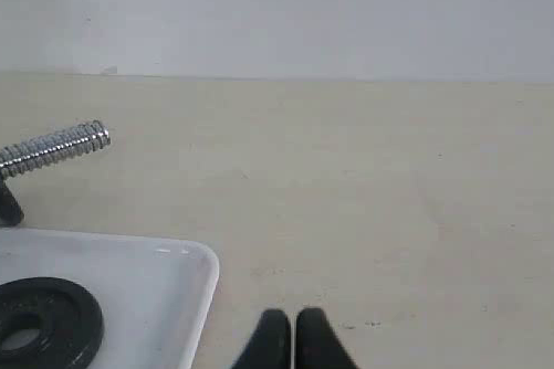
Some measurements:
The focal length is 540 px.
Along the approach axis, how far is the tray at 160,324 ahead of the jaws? The tray at 160,324 lies ahead of the gripper tips, along the gripper axis, by 0.185 m.
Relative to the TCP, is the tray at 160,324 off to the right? No
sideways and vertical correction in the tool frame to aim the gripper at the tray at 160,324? In gripper coordinates, pointing the fingers straight at the tray at 160,324 calls for a shift of 0.083 m left and 0.115 m down.
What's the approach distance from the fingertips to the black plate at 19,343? The forward offset of the black plate at 19,343 from the gripper's fingertips along the gripper's pointing direction is 0.173 m.
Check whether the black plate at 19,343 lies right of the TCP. No
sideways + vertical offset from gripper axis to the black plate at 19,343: The sideways and vertical offset from the gripper's axis to the black plate at 19,343 is 0.162 m left and 0.118 m down.
